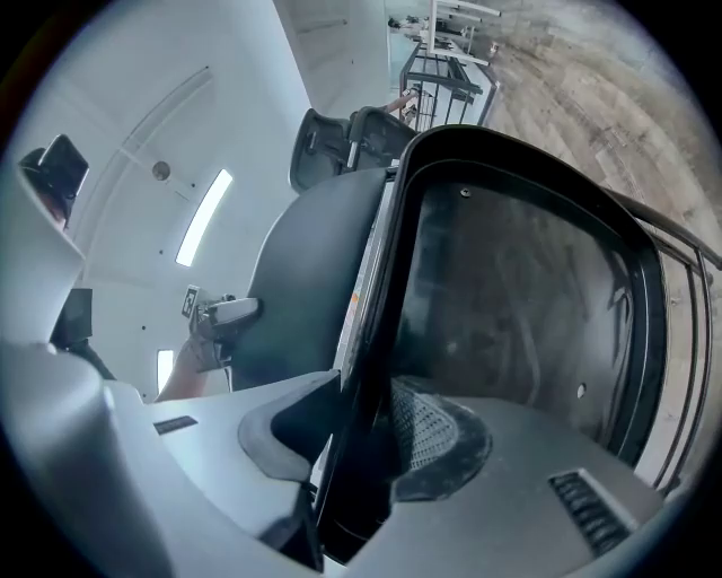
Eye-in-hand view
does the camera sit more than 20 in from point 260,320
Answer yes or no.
no
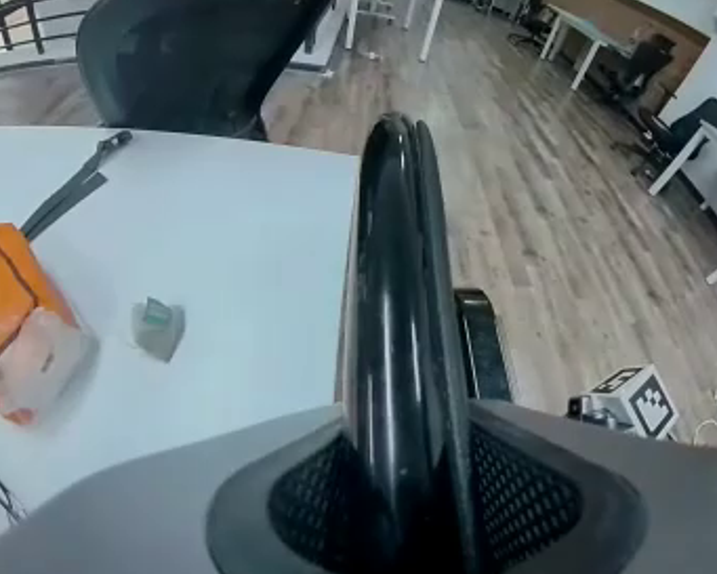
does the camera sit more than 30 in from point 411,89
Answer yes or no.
yes
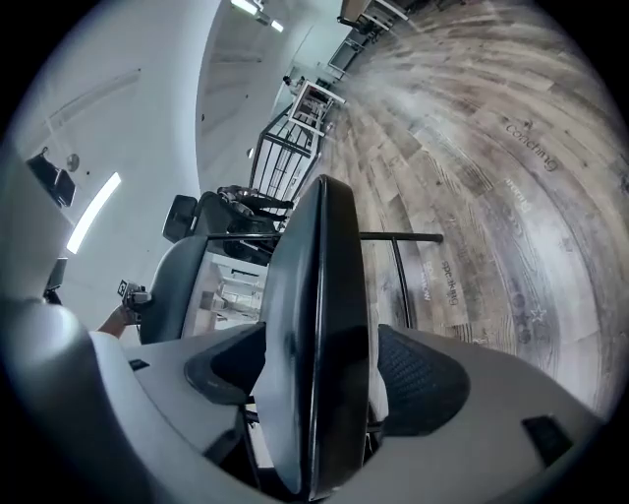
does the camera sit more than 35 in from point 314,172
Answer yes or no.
yes
